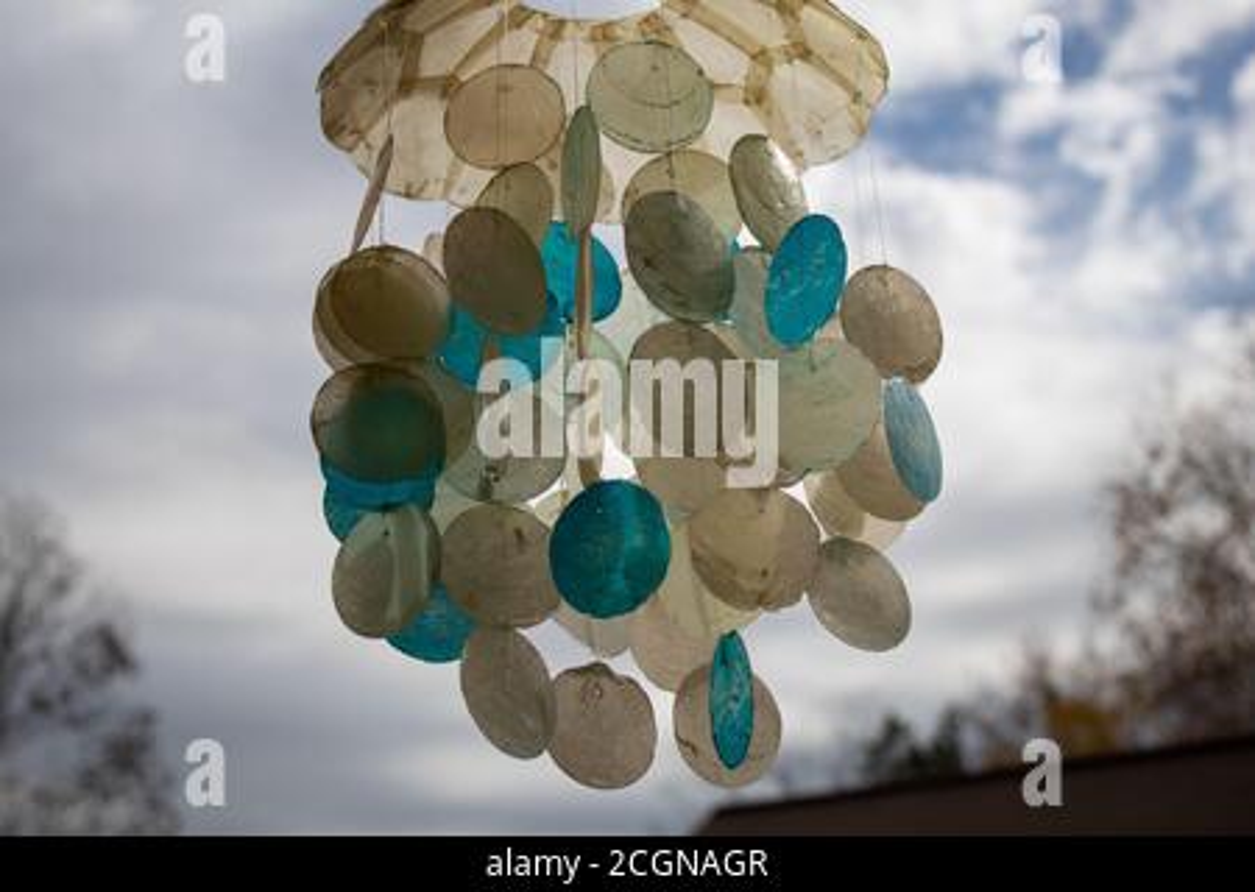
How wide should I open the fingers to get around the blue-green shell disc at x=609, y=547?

51mm

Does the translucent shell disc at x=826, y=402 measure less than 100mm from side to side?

Yes

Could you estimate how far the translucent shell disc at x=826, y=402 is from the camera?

849mm

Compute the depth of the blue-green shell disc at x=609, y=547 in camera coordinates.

812mm

